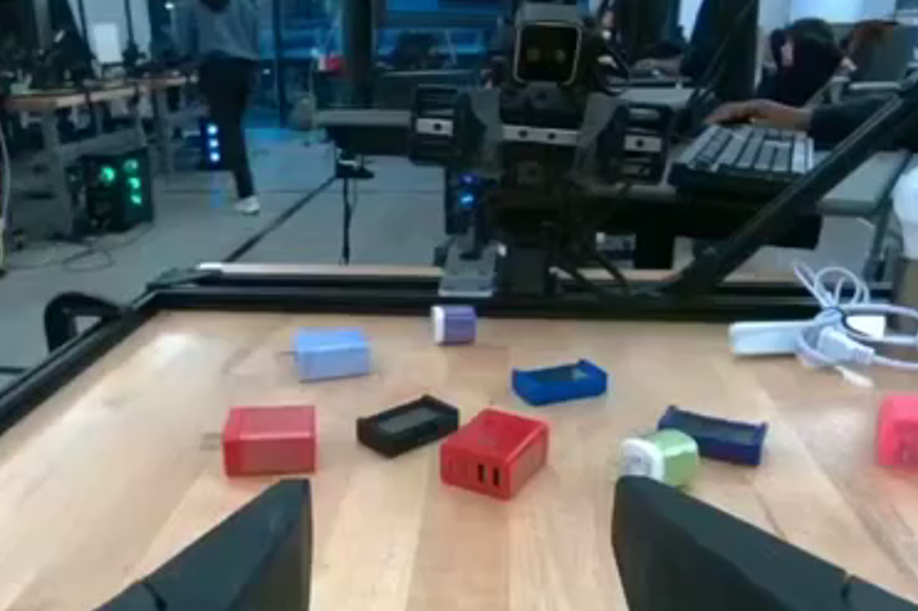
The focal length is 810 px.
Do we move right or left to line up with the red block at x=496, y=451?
Right
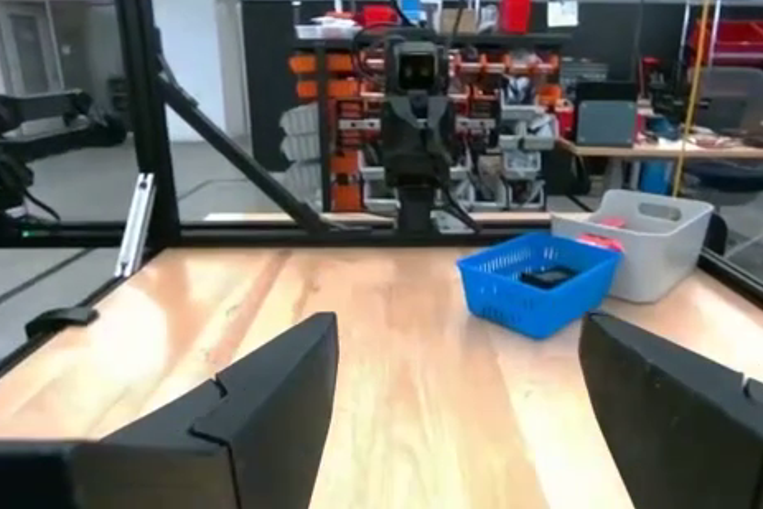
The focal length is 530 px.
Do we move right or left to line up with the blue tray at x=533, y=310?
Right
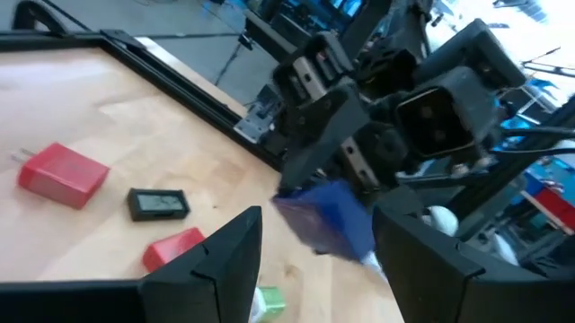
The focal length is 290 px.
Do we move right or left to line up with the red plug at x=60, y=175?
Left
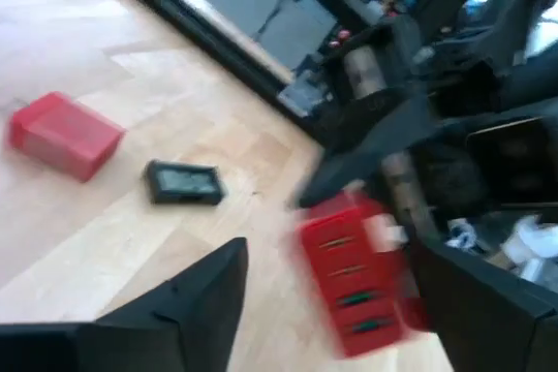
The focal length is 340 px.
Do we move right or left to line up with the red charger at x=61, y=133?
Left
